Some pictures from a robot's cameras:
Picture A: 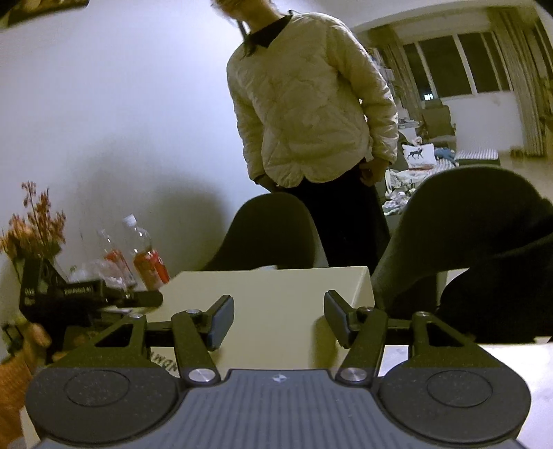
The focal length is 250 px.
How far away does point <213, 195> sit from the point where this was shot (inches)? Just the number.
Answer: 42.6
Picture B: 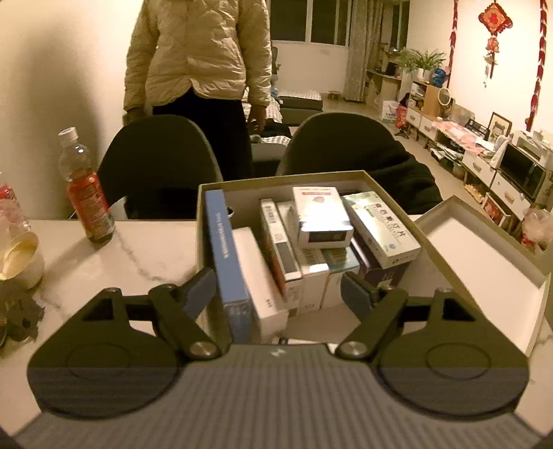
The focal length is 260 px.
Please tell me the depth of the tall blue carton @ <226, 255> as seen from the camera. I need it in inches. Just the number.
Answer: 9.0
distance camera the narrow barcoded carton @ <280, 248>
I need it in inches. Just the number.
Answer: 10.2
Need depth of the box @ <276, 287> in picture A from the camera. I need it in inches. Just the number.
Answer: 8.0
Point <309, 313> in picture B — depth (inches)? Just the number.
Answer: 11.3
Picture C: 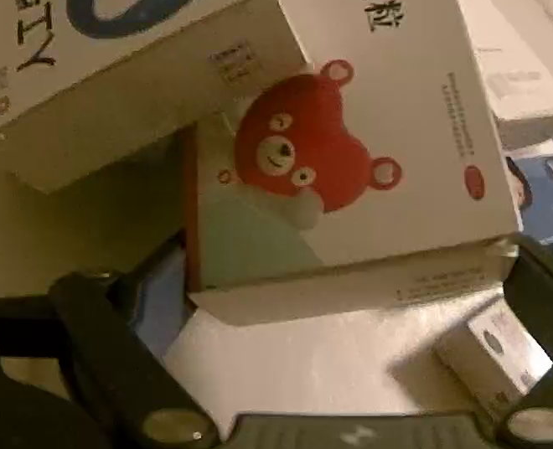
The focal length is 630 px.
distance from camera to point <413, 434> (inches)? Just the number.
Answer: 2.6
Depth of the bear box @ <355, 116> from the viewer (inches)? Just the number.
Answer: 5.4
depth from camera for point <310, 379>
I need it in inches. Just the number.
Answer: 7.6
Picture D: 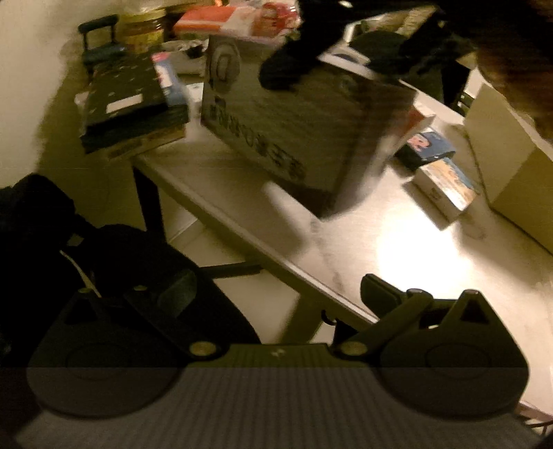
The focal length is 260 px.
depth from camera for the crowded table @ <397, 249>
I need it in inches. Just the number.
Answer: 7.9
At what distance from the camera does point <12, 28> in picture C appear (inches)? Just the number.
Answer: 5.9
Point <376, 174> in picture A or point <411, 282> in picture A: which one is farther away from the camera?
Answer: point <376, 174> in picture A
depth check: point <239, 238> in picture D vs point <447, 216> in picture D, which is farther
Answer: point <447, 216> in picture D
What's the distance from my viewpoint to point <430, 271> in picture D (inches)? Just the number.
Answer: 7.5
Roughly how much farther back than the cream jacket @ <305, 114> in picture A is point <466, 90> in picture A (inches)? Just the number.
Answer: 85.2
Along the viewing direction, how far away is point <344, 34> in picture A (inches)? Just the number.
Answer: 20.6
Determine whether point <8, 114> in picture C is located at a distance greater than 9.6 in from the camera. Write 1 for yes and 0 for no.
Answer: 0
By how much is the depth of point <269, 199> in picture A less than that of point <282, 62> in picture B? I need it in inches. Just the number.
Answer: 124.2
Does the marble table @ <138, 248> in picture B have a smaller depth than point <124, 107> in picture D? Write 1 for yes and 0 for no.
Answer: 0
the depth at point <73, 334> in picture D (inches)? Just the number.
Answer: 1.9
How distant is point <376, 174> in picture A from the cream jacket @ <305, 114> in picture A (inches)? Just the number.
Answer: 10.3
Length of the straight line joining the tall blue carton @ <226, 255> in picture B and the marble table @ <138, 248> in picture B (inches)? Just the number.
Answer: 8.9
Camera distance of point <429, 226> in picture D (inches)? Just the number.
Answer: 8.8
